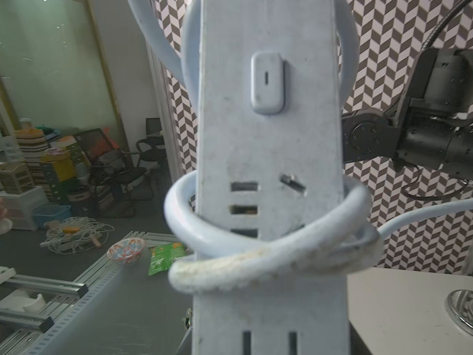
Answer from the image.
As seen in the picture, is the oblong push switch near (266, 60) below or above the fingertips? above
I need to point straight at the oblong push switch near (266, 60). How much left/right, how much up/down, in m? 0.000 to the right, then 0.087 up
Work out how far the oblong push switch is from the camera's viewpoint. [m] 0.071
